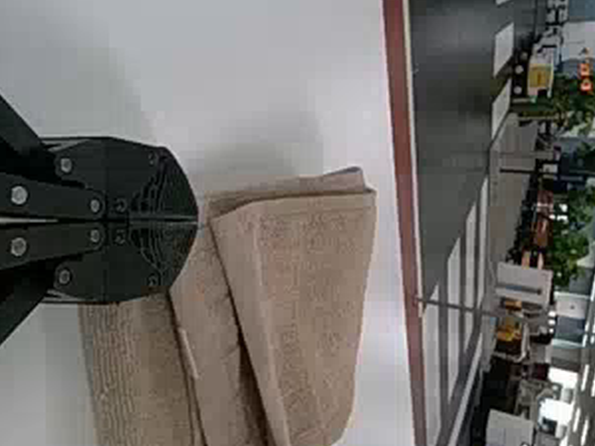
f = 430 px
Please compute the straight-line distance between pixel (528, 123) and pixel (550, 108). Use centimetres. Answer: approx 80.8 cm
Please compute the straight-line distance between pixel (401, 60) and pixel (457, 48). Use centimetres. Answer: approx 165.4 cm
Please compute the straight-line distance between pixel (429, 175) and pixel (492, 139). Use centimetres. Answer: approx 346.7 cm
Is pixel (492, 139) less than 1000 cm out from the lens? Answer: yes
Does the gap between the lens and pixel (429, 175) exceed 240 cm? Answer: yes
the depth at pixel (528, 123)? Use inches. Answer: The depth is 329.7 in.
